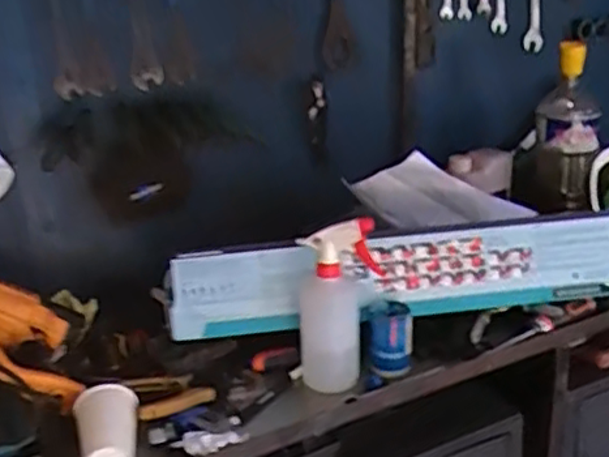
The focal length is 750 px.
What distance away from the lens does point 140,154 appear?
41.39 inches

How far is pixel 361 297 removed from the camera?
38.38 inches

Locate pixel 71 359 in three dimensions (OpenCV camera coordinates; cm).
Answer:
(-31.9, 17.9, 102.4)

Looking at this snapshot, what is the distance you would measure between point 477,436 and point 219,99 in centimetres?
58.5

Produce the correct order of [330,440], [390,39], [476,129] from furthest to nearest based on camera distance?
1. [476,129]
2. [390,39]
3. [330,440]

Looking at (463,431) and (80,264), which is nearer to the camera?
(463,431)

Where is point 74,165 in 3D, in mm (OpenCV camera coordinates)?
(-305, -84, 995)

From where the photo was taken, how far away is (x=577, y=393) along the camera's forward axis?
1099mm

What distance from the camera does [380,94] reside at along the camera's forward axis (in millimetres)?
1238

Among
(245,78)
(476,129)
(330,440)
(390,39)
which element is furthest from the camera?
(476,129)

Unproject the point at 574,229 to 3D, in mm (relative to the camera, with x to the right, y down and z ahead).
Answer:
(368, 1, 1037)

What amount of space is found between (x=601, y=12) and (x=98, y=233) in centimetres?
97.9

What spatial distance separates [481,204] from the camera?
3.740ft

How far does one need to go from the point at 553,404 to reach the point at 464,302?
0.716ft

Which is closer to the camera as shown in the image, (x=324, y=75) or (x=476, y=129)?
(x=324, y=75)

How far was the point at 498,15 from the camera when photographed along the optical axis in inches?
51.14

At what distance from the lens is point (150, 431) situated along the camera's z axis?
855 millimetres

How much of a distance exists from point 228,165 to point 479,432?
0.512 metres

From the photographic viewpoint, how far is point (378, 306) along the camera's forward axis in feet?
3.207

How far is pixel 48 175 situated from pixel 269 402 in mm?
410

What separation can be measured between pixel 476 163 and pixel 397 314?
1.281 feet

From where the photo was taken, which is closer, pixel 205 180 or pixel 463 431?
pixel 463 431

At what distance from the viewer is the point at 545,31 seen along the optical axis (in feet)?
4.418
